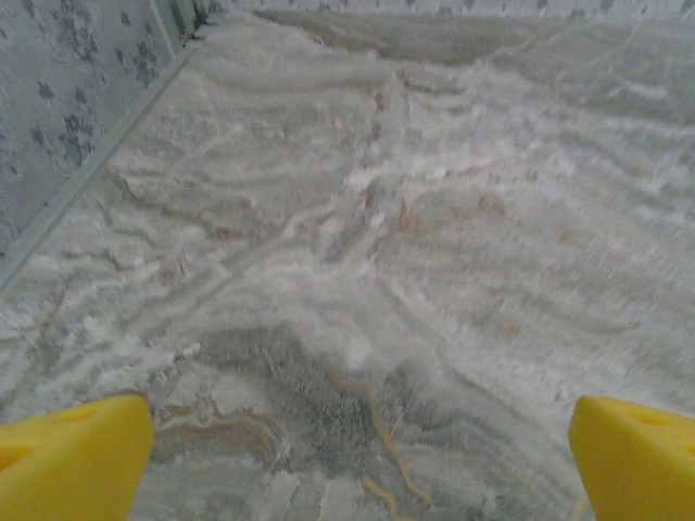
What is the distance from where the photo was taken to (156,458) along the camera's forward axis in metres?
0.159

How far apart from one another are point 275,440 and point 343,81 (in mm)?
246

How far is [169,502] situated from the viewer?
5.90 inches

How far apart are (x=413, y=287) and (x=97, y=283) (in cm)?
15.5

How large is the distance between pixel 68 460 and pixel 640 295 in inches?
8.42

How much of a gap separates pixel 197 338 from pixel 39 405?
6.7 cm

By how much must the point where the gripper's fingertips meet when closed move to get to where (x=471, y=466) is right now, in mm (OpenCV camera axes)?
(43, 39, 58)

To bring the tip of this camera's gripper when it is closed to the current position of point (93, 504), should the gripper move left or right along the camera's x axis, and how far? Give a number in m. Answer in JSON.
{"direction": "left", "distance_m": 0.047}

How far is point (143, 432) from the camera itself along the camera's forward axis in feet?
0.304

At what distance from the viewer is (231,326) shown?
19.2 cm

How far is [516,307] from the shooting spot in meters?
0.188

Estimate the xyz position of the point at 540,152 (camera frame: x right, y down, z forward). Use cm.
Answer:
(11.4, -6.3, 24.8)

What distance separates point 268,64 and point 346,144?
11.9cm

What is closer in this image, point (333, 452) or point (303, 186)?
point (333, 452)

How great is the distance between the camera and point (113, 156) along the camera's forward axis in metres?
0.271

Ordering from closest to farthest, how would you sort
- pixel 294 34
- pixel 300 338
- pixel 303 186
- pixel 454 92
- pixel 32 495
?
pixel 32 495 < pixel 300 338 < pixel 303 186 < pixel 454 92 < pixel 294 34

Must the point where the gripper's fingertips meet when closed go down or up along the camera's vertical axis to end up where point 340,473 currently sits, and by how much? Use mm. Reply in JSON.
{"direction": "down", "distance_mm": 42}

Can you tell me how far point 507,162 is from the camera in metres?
0.245

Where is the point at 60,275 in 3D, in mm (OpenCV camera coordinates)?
(-145, 7, 215)

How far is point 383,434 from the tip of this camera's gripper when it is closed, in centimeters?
7.5

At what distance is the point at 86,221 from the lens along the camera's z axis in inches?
9.32

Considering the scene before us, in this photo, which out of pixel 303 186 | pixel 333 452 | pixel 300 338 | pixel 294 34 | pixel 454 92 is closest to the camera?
pixel 333 452

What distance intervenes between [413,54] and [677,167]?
0.192 meters

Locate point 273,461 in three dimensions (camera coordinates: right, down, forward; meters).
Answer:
(-0.027, 0.074, 0.156)

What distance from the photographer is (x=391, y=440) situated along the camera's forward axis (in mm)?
158

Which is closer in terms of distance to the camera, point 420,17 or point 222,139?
point 222,139

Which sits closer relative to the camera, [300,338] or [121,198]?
[300,338]
